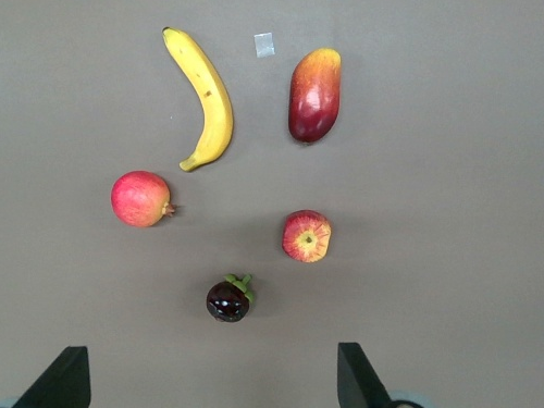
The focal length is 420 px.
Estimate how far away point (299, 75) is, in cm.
52.8
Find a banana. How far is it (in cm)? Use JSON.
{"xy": [189, 57], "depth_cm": 54.3}
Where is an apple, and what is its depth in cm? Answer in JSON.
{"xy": [308, 227], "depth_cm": 54.6}
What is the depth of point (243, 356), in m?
0.65
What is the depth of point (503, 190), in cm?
57.3
